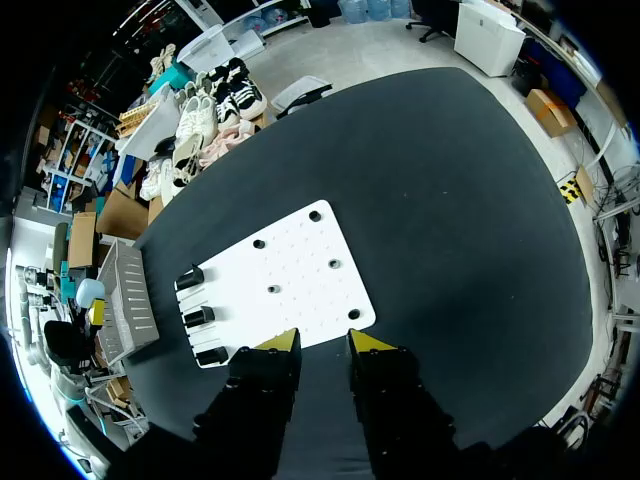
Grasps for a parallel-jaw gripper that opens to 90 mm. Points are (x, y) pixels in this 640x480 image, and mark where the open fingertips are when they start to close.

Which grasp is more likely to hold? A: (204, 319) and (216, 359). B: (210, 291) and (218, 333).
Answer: B

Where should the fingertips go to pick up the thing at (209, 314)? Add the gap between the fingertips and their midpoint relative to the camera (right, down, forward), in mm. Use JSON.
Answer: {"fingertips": [[209, 295], [217, 329]], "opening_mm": 50, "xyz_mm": [-159, 88, 264]}

